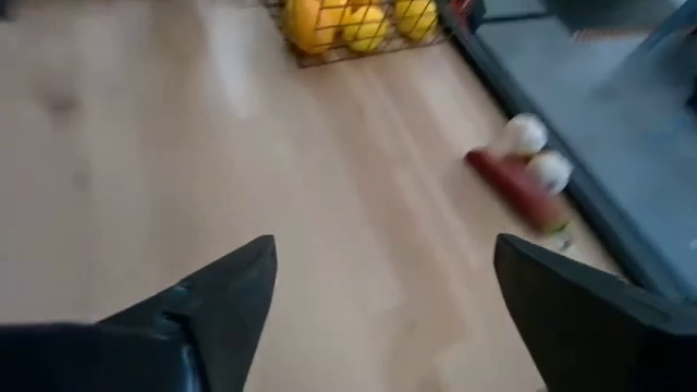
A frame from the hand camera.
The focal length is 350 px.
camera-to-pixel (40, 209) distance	29.1 centimeters
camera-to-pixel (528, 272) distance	8.8 centimeters
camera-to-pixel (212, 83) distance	39.7 centimeters
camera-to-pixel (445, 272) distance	33.7 centimeters
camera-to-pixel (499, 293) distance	33.7 centimeters
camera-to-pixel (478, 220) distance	37.6 centimeters
